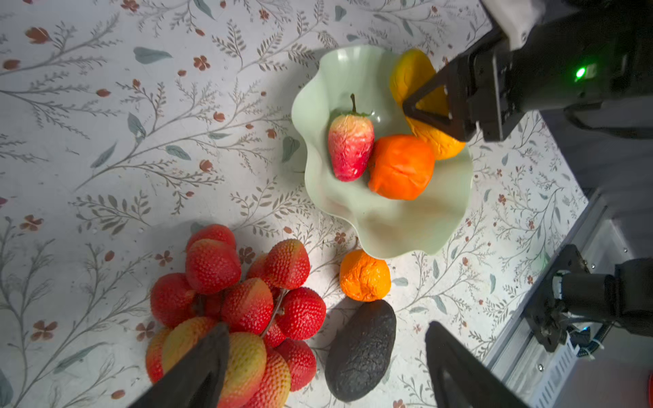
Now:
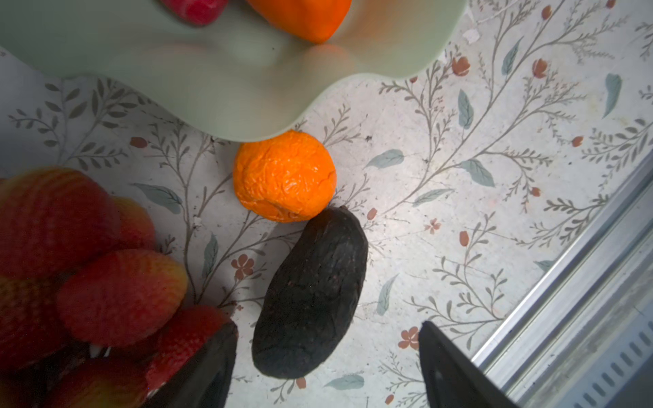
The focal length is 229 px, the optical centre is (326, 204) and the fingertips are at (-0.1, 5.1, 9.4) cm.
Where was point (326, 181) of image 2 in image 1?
[388, 284]
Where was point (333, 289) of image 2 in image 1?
[385, 343]
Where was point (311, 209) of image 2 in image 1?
[378, 296]
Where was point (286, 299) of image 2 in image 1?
[363, 342]
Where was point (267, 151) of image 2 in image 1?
[374, 262]
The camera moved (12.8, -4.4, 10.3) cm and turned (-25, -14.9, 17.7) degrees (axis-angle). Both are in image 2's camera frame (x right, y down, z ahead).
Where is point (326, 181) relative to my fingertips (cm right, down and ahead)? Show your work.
Match in image 1: (388, 284)
Lens distortion: small
Corrected for the turn = (388, 284) rotated by (25, 14.9, -17.7) degrees = (463, 151)
Disparity in x = 463 - 326 = 137 px
Pixels from centre = 463 - 326 = 137 px
Depth = (focal length × move right - pixels from centre × move ahead) / disparity = (229 × 12.8 - 137 × 10.3) / 137 = (2931.2 - 1411.1) / 137 = 1520.1 / 137 = 11.1 cm
Right of the camera = (x - centre x) × depth / focal length = (326 - 326) × 11.1 / 229 = 0.0 cm
Down from the camera = (y - centre y) × depth / focal length = (181 - 204) × 11.1 / 229 = -1.1 cm
Offset = (right, down, depth) - fingertips = (0.0, -1.1, 11.1) - (-0.1, 5.1, 9.4) = (0.1, -6.2, 1.7) cm
Between the fingers? no
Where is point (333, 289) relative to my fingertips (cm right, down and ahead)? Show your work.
Match in image 1: (385, 343)
Lens distortion: small
Corrected for the turn = (385, 343) rotated by (25, 14.9, -17.7) degrees = (467, 207)
Disparity in x = 467 - 333 = 134 px
Pixels from centre = 467 - 326 = 141 px
Depth = (focal length × move right - pixels from centre × move ahead) / disparity = (229 × 12.8 - 141 × 10.3) / 134 = (2931.2 - 1452.3) / 134 = 1478.9 / 134 = 11.0 cm
Right of the camera ≈ 0.3 cm
Down from the camera ≈ 3.9 cm
Offset = (right, down, depth) - fingertips = (0.3, 3.9, 11.0) - (-0.1, 5.1, 9.4) = (0.4, -1.2, 1.6) cm
Between the fingers? no
